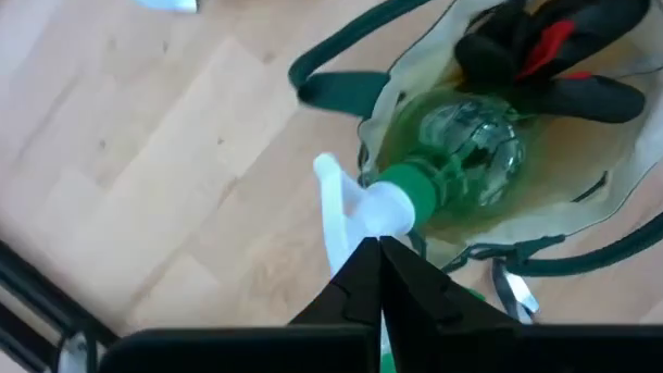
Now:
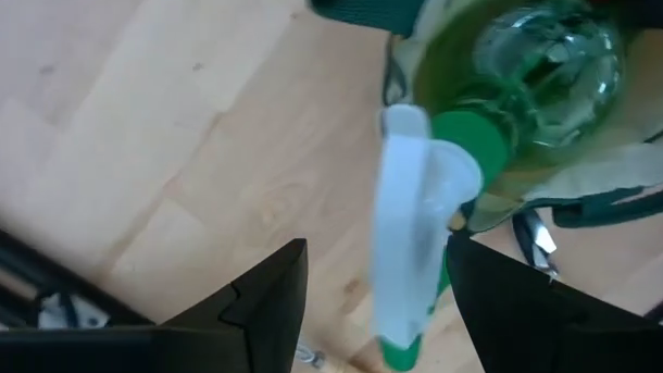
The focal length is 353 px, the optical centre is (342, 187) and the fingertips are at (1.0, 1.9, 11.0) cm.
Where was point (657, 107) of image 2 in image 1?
[580, 174]
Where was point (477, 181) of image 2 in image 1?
[411, 212]
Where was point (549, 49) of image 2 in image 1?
[471, 133]
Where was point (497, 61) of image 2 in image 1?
[433, 139]
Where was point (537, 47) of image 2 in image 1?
[463, 130]
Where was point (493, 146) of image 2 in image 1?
[425, 191]
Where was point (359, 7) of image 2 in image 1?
[333, 99]
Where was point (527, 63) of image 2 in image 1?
[456, 140]
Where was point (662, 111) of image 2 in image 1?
[584, 177]
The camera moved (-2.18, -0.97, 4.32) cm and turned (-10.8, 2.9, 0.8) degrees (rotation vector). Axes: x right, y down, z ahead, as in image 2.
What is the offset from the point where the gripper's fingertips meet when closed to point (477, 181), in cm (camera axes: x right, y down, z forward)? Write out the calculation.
Same point in image 1: (411, 212)
Lens distortion: small
Corrected for the turn = (411, 212) rotated by (10.8, -2.9, -0.8) degrees = (393, 144)
Shift in x = 393 - 477 = -84 px
Pixels from centre = 393 - 342 = 51 px
Depth = (focal length · move right - pixels from centre · move ahead) / shift = (353 · (-2.18) - 51 · 4.32) / (-84) = (-769.54 - 220.32) / (-84) = -989.86 / (-84) = 11.8 cm
Right of the camera = (x - centre x) · depth / focal length = (477 - 342) · 11.8 / 353 = 4.5 cm
Down from the camera = (y - centre y) · depth / focal length = (181 - 187) · 11.8 / 353 = -0.2 cm
From the fingertips = (right, down, depth) - fingertips = (4.5, -0.2, 11.8) - (1.0, 1.9, 11.0) = (3.5, -2.1, 0.8) cm
Between the fingers? no
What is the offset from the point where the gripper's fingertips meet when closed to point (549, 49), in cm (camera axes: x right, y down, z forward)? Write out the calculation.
Same point in image 1: (471, 133)
Lens distortion: small
Corrected for the turn = (471, 133) rotated by (10.8, -2.9, -0.8) degrees = (455, 62)
Shift in x = 455 - 549 = -94 px
Pixels from centre = 455 - 342 = 113 px
Depth = (focal length · move right - pixels from centre · move ahead) / shift = (353 · (-2.18) - 113 · 4.32) / (-94) = (-769.54 - 488.16) / (-94) = -1257.7 / (-94) = 13.4 cm
Right of the camera ≈ 8.0 cm
Down from the camera ≈ -5.3 cm
From the fingertips = (right, down, depth) - fingertips = (8.0, -5.3, 13.4) - (1.0, 1.9, 11.0) = (7.0, -7.2, 2.4) cm
Between the fingers? no
